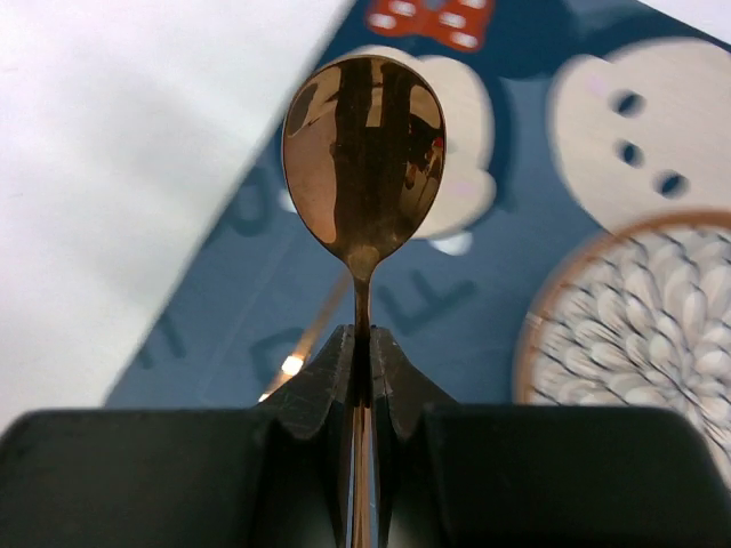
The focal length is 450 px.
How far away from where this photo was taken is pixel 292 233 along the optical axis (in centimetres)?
29.3

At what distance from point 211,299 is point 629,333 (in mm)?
261

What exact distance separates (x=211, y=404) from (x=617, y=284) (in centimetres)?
26.0

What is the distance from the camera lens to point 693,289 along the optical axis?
26.5cm

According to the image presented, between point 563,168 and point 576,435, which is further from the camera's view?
point 563,168

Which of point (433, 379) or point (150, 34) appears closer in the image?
point (433, 379)

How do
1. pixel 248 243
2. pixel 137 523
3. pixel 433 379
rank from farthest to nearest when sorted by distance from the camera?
pixel 248 243, pixel 433 379, pixel 137 523

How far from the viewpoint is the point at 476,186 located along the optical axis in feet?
0.946

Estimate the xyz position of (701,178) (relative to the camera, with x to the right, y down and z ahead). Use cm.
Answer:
(21.5, -5.9, 28.1)

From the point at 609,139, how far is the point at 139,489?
0.326m

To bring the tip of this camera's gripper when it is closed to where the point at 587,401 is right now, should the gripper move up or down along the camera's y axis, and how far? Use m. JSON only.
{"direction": "down", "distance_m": 0.056}

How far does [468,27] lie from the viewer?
29.9 centimetres

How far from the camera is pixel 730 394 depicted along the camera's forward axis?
26.2 centimetres

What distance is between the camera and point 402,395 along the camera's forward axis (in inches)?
3.39

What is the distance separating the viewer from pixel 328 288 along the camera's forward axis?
288 millimetres

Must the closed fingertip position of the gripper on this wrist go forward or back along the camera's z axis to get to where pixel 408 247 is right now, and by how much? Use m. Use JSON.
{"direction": "forward", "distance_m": 0.138}

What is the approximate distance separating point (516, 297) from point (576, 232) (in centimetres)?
5.6

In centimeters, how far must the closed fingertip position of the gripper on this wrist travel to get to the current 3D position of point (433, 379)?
13.6

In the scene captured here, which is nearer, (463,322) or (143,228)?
(463,322)

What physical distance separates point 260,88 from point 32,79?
168mm

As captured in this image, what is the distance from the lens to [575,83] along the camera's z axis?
291 mm

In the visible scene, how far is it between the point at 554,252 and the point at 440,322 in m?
0.084

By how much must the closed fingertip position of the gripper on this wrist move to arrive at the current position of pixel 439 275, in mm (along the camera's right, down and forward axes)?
(49, -19, 135)

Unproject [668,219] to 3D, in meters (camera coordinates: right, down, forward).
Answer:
(0.172, -0.029, 0.250)

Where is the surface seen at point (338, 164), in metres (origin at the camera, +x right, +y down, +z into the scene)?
(-0.006, -0.028, 0.119)

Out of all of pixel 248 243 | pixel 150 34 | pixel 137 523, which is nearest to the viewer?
pixel 137 523

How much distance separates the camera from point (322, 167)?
0.390 feet
